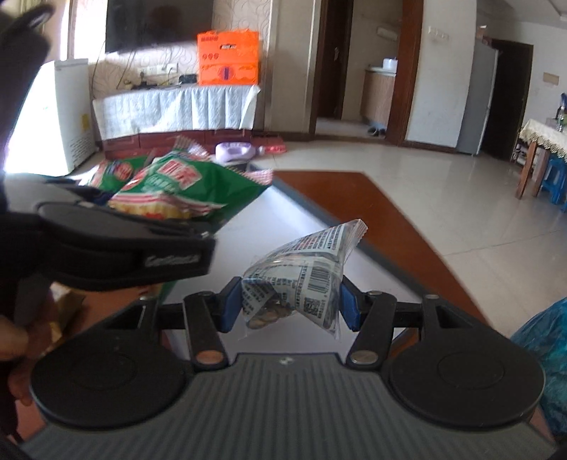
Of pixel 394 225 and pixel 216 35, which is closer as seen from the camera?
pixel 394 225

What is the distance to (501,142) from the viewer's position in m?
2.952

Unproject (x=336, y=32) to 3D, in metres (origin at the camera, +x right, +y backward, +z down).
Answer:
(0.629, -2.800, -2.446)

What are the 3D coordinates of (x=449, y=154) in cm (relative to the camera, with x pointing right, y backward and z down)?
(189.9, -261.7, -75.3)

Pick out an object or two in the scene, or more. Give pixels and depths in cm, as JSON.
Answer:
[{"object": "small printed packet", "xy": [308, 280], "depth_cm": 11.3}]

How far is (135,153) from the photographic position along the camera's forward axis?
167.9 cm

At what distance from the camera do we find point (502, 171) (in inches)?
97.47

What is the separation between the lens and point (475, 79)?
218.8 centimetres

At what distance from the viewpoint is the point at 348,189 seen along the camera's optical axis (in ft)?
1.351

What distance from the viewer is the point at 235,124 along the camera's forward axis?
1713 millimetres

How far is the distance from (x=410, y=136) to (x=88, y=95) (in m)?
3.121

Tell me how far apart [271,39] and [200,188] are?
2.112 meters

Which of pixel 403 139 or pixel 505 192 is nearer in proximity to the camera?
pixel 505 192

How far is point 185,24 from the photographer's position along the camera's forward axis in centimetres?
151.6

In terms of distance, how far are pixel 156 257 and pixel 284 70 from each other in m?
2.193

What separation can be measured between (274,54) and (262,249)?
206.0cm

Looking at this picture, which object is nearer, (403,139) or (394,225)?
(394,225)

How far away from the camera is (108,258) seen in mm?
78
